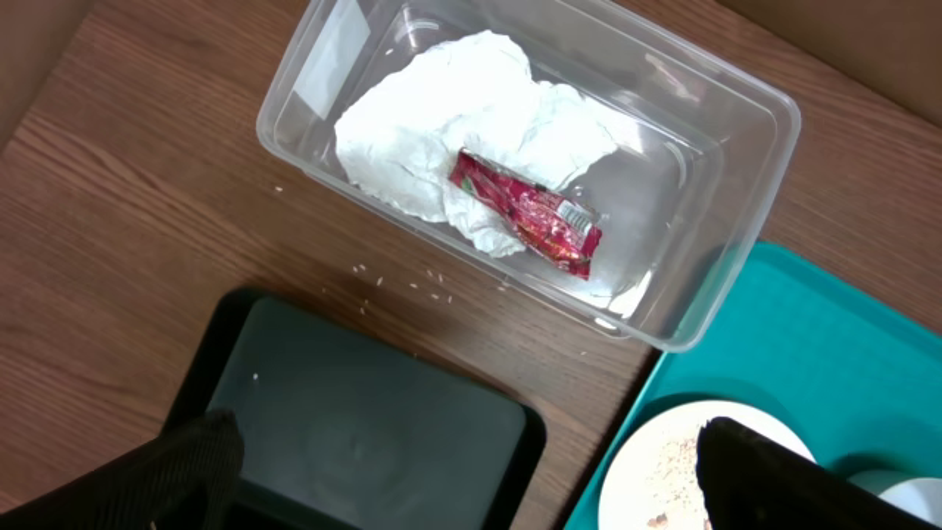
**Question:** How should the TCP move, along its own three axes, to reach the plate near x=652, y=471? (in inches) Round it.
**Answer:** Move 6 inches to the right, 10 inches down and 8 inches forward.

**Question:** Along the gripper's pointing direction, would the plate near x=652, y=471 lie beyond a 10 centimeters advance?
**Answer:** yes

